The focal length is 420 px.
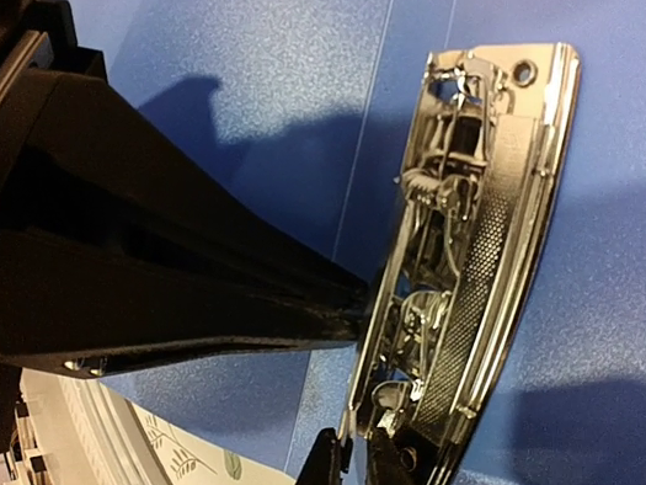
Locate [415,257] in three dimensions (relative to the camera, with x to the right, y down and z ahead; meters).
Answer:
(0.020, 0.003, 0.088)

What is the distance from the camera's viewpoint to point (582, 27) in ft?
0.214

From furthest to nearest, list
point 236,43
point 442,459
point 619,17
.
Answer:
point 236,43 → point 442,459 → point 619,17

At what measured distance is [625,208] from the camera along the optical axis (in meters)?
0.062

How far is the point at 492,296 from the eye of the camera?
0.076 meters

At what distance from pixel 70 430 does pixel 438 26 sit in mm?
452

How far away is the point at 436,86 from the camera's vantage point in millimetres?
87

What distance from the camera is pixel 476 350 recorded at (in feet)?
0.256

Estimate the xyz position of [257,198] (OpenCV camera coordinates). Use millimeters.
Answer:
(-19, -13, 122)

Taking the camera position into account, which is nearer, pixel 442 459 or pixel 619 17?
pixel 619 17

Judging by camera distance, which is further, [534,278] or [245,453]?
[245,453]

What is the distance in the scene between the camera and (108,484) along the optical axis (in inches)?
10.60

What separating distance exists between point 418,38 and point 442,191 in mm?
41

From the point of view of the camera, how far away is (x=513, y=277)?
0.074m

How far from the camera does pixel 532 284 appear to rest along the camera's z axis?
0.074 metres

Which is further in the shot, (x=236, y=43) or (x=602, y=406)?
(x=236, y=43)

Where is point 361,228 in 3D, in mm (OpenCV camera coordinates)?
(10, -4, 105)

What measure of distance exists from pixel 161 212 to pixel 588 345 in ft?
0.269

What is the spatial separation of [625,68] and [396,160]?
0.184 feet

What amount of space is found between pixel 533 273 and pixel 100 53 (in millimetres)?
115

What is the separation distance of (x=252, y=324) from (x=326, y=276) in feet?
0.066

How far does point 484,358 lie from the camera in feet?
0.253

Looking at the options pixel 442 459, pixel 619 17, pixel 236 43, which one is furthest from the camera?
pixel 236 43
